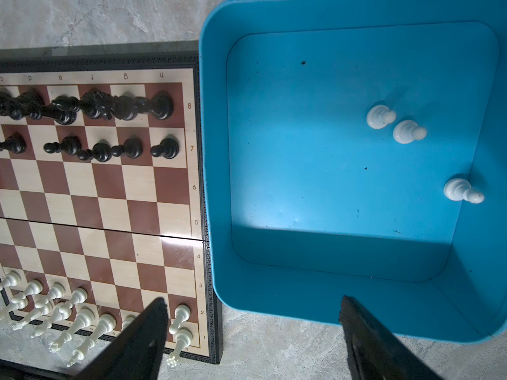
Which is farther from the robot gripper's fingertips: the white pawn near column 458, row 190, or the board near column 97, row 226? The board.
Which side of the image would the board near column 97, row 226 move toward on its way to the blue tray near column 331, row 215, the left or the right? Right.
